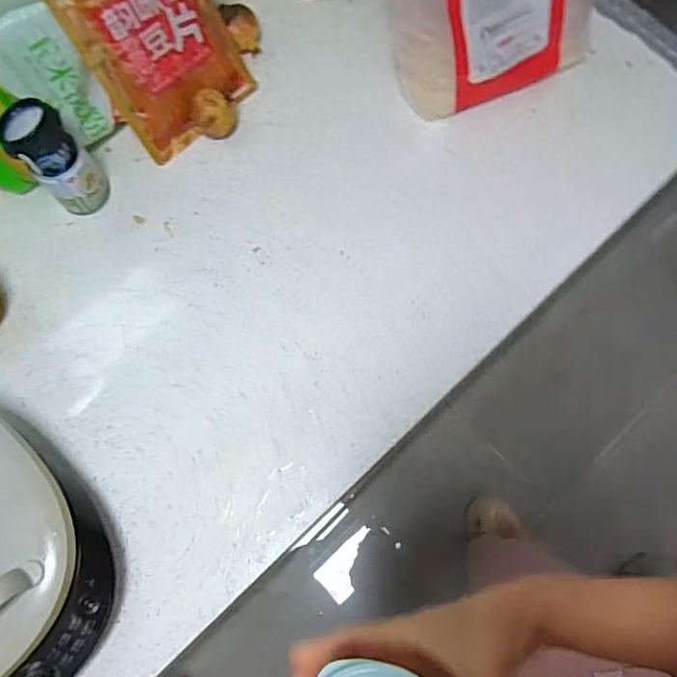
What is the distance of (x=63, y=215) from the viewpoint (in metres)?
0.747

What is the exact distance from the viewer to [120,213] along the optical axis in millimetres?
742

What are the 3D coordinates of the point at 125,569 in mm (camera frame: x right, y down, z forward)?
(-236, 261, 596)

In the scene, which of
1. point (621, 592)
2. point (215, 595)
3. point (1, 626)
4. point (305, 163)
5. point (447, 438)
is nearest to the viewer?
point (621, 592)

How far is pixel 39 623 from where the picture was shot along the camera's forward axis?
517 mm

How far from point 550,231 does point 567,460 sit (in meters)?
0.833

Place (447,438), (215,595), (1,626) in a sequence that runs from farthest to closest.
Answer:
(447,438)
(215,595)
(1,626)

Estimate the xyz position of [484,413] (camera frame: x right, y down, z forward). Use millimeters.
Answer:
(380, 203, 1414)

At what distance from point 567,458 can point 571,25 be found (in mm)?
962

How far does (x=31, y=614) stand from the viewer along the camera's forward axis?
1.676 ft

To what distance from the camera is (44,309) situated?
70.6cm

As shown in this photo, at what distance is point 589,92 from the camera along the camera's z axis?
76.9 cm

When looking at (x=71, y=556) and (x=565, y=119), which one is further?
(x=565, y=119)

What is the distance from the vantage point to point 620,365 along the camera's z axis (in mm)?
1492

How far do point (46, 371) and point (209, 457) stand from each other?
23.2cm

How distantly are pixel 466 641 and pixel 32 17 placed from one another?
73.8cm

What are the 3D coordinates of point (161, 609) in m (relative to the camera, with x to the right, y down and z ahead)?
(-0.194, 0.301, 0.582)

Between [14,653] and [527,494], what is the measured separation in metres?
1.141

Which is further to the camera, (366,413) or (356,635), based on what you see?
(366,413)

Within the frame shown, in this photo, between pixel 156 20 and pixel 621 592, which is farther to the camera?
pixel 156 20

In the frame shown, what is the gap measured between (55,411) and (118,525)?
160mm

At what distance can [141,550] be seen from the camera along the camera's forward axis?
0.601m

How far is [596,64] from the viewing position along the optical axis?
0.784m
